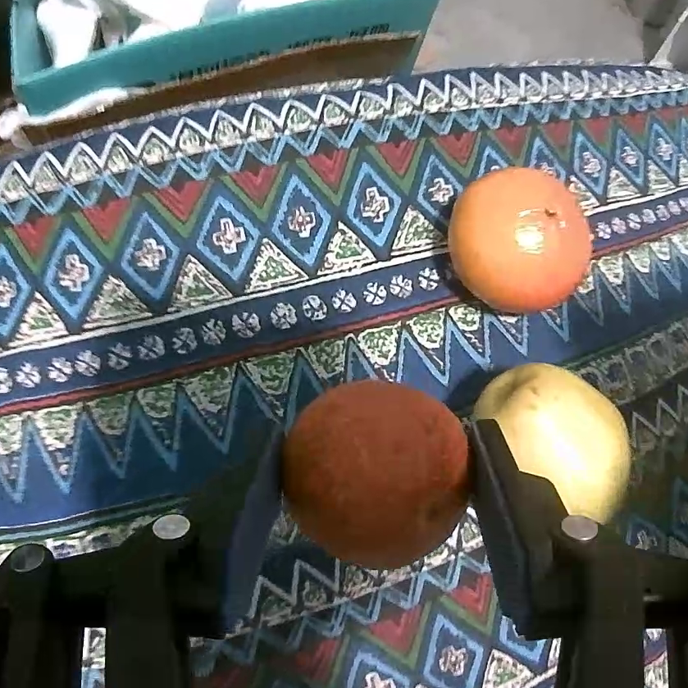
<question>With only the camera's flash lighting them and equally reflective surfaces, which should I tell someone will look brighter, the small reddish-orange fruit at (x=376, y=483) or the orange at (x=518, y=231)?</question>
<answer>The small reddish-orange fruit</answer>
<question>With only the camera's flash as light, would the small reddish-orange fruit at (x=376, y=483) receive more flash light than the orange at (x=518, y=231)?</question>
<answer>Yes</answer>
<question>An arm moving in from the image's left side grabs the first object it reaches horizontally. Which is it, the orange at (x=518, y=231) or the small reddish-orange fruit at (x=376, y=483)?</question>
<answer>The small reddish-orange fruit</answer>
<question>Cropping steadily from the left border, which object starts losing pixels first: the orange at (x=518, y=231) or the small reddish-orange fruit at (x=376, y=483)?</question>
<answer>The small reddish-orange fruit</answer>
